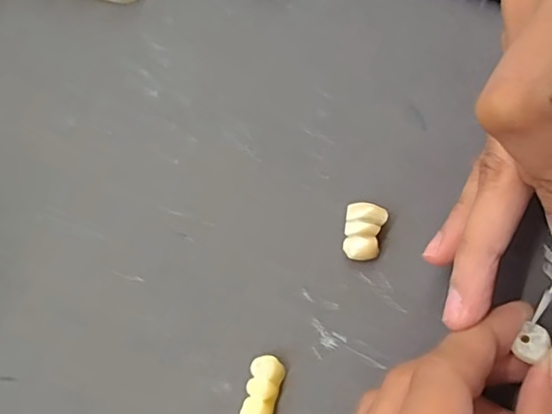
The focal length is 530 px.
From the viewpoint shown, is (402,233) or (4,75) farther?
(4,75)

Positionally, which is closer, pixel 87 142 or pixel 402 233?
pixel 402 233

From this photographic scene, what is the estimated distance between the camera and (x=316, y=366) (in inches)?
7.07

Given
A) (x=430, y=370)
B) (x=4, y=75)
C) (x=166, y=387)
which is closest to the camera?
(x=430, y=370)

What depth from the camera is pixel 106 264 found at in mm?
200

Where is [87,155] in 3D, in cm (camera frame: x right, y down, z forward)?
(-7.3, -2.1, 21.4)

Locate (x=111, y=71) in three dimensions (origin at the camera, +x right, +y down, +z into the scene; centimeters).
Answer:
(-6.9, -5.8, 22.5)

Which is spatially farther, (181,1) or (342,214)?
(181,1)

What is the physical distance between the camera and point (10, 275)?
207mm

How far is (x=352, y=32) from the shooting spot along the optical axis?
0.717 feet

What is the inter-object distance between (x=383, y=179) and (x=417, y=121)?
28mm

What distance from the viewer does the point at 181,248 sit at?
19.5 cm

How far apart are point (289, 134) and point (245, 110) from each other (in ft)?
0.07

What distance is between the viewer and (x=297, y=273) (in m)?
0.18

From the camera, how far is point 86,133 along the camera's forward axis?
0.22 m

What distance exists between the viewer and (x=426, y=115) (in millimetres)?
200

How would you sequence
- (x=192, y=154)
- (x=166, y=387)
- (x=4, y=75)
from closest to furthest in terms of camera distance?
(x=166, y=387), (x=192, y=154), (x=4, y=75)

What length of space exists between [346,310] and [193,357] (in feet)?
0.18

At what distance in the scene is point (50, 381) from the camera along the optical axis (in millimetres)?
194

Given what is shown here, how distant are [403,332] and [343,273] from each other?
2.7 centimetres

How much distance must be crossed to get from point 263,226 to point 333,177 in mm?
32

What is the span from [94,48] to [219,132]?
7.0cm

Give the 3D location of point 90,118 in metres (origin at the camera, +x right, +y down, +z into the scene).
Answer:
(-0.074, -0.037, 0.219)
